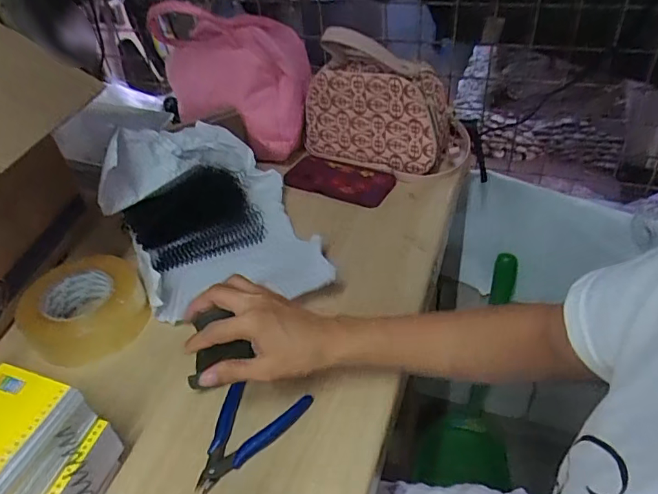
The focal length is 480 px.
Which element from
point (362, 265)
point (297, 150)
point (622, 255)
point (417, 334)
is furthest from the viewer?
point (622, 255)

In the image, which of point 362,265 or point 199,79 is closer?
point 362,265

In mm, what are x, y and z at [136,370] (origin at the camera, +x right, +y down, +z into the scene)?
(-213, 137, 531)

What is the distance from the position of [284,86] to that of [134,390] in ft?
1.666

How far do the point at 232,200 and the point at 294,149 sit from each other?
17.4 cm

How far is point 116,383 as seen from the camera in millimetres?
520

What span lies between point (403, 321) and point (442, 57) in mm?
538

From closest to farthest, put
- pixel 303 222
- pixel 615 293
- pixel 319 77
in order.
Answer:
1. pixel 615 293
2. pixel 303 222
3. pixel 319 77

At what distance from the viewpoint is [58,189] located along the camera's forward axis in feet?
2.221

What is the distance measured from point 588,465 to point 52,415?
0.367 meters

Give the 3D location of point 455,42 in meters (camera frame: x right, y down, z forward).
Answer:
(0.216, -0.348, 0.819)

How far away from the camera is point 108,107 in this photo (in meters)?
0.892

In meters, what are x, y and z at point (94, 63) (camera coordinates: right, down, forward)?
(-0.538, -0.421, 1.103)

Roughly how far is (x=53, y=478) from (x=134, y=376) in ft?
0.519

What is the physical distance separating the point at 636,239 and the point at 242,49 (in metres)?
0.786

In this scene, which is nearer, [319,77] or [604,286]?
[604,286]

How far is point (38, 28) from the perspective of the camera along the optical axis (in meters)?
1.050

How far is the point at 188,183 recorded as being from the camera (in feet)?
2.219

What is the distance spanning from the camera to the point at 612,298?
0.975 ft

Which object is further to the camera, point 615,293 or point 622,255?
point 622,255

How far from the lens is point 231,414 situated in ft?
1.495

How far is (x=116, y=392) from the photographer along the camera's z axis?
20.15 inches

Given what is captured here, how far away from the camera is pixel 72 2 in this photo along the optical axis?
3.063 ft
